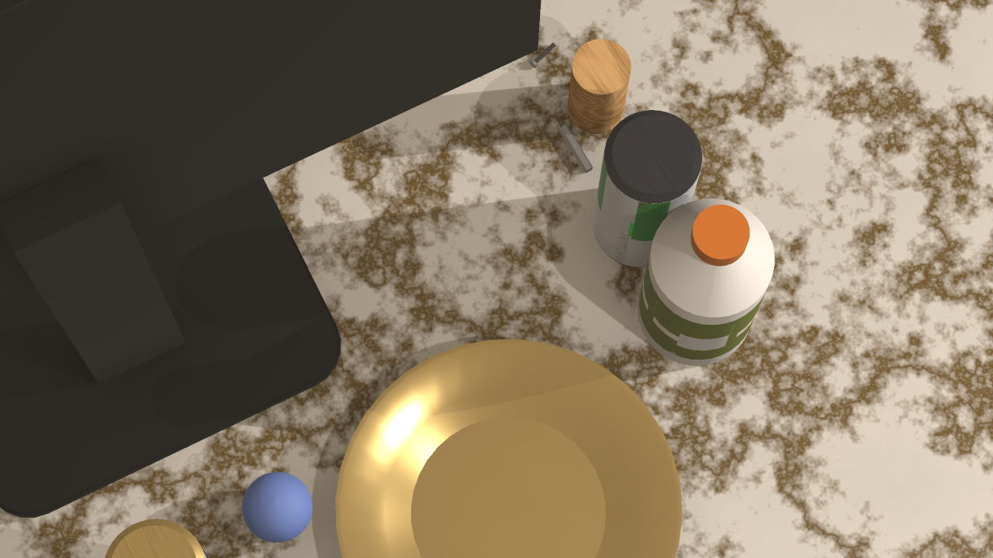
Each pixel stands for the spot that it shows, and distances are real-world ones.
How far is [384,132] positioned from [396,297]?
0.103 meters

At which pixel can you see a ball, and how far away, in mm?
(277,507), 1359 mm

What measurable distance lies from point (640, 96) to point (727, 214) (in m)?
0.204

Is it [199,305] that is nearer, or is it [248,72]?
[248,72]

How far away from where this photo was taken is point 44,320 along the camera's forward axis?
1417 mm

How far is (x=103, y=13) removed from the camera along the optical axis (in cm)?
102.0

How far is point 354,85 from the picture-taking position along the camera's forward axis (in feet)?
4.064

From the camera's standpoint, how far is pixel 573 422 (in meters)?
1.406

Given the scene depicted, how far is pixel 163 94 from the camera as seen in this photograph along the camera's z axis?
3.710ft

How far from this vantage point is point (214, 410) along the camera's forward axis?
140.4 centimetres

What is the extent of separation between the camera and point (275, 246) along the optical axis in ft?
4.693

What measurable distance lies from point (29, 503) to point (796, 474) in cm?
43.8

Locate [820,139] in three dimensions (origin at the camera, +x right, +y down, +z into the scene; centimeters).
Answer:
(19.3, -8.3, 146.1)

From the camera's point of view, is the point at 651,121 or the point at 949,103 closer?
the point at 651,121

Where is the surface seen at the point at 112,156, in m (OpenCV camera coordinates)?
(-0.184, -0.059, 1.171)

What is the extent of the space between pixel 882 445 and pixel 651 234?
0.612 ft

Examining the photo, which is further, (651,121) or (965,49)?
(965,49)

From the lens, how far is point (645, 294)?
54.03 inches

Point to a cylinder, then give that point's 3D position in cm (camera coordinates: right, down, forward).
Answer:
(598, 86), at (5.8, -11.0, 139.6)
